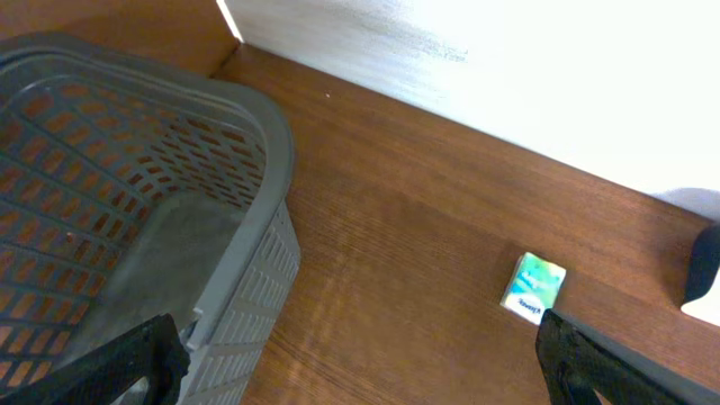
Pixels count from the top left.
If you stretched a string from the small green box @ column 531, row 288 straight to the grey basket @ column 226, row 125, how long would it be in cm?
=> approx. 39.6 centimetres
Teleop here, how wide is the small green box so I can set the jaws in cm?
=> approx. 5.7 centimetres
